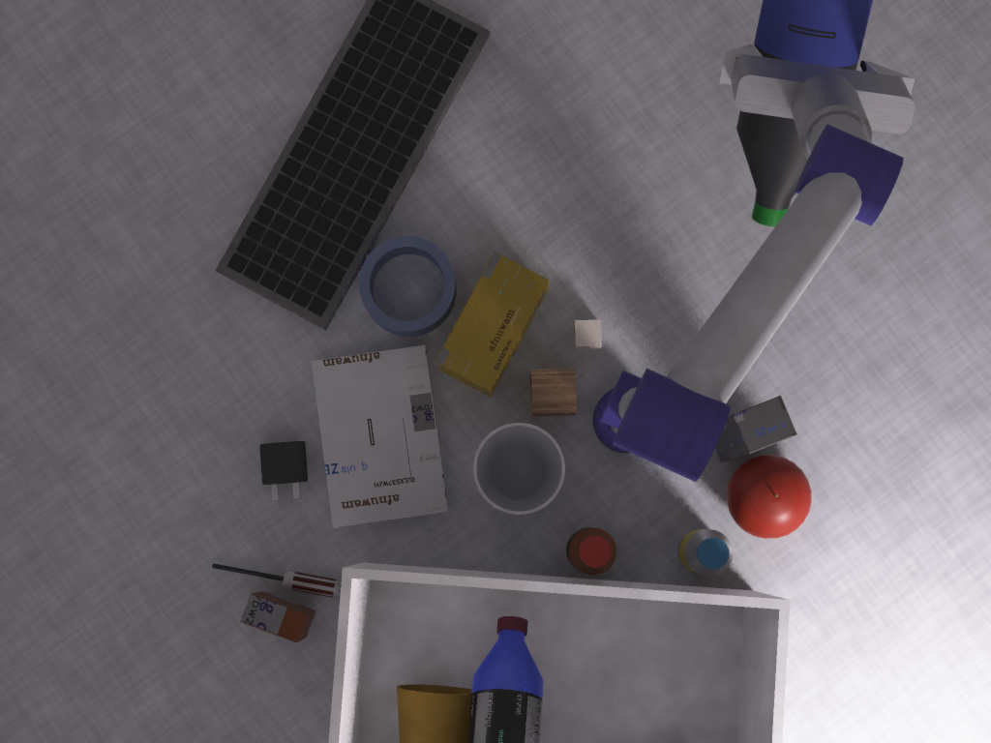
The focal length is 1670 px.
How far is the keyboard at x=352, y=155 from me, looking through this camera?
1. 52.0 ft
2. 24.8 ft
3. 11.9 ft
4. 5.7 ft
4.
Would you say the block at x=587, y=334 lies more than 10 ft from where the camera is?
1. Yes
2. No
2.
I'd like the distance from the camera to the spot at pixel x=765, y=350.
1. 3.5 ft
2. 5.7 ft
2.
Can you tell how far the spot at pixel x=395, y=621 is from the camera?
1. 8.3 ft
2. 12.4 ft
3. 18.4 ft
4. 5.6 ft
4.
